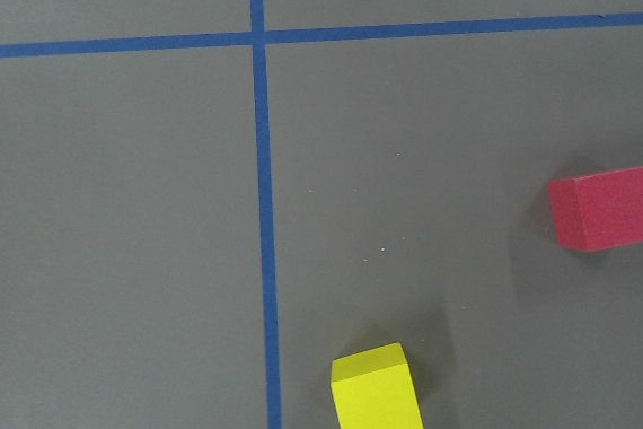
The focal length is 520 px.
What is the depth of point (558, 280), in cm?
39.4
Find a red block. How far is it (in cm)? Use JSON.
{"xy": [602, 211], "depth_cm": 34.8}
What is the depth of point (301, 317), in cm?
38.4
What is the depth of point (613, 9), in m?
0.411
